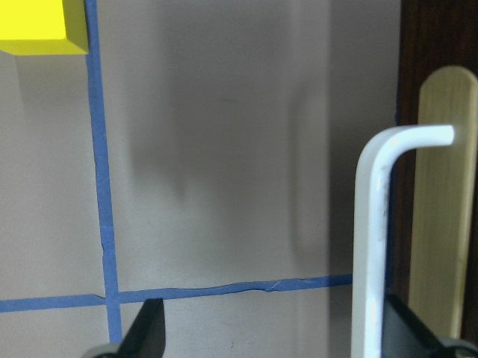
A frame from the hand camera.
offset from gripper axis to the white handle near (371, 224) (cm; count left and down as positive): [-4.0, -4.1]
